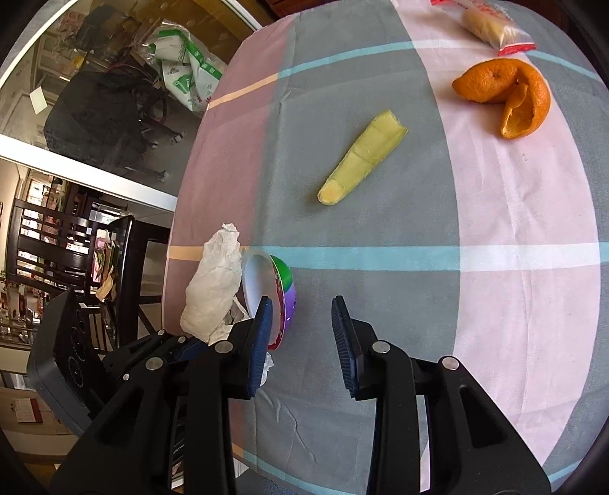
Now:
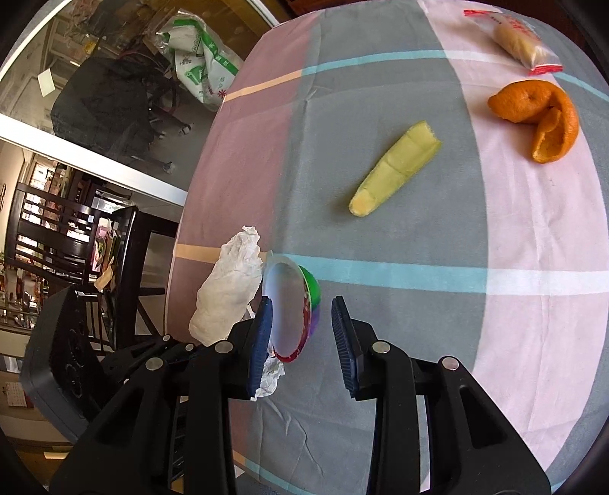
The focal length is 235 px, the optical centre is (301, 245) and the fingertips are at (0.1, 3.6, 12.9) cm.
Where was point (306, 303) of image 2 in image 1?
[279, 288]
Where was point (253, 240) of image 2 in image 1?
[233, 237]
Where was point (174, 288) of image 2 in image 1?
[168, 289]
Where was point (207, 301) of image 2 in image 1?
[195, 297]
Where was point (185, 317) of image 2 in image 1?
[177, 314]
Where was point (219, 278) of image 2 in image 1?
[204, 276]
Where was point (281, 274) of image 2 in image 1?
[258, 265]
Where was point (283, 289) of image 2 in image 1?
[260, 279]
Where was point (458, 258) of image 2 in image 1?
[429, 238]
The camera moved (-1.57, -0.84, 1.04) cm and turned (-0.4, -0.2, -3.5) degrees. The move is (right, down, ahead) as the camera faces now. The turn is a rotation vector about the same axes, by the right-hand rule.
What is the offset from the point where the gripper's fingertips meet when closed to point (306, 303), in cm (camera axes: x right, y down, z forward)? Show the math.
Match in image 1: (279, 288)
Lens distortion: small
Corrected for the turn = (279, 288) rotated by (0.4, 0.2, 3.5) degrees = (277, 285)
Parallax in x = 277 − 306 = -29 px
Pixels from centre = 277 − 301 = -24 px
Depth = (focal length × move right − pixels from centre × move ahead) / parallax = (235 × (-1.57) − (-24) × 1.04) / (-29) = (-368.95 − (-24.96)) / (-29) = -343.99 / (-29) = 11.9 cm
Right of the camera = (x − centre x) × depth / focal length = (306 − 301) × 11.9 / 235 = 0.3 cm
Down from the camera = (y − centre y) × depth / focal length = (303 − 245) × 11.9 / 235 = 2.9 cm
From the fingertips = (right, down, depth) − fingertips = (0.3, 2.9, 11.9) − (0.1, 3.6, 12.9) = (0.2, -0.7, -1.0) cm
Would the fingertips close on that exact spot? yes
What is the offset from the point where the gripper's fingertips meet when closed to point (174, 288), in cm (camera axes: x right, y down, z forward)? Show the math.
Match in image 1: (168, 289)
Lens distortion: too large to triangulate
Depth ≈ 23.6 cm
Right of the camera ≈ -14.5 cm
Down from the camera ≈ 4.9 cm
From the fingertips = (right, down, depth) − fingertips = (-14.5, 4.9, 23.6) − (0.1, 3.6, 12.9) = (-14.6, 1.3, 10.7) cm
Would the fingertips close on that exact spot? no
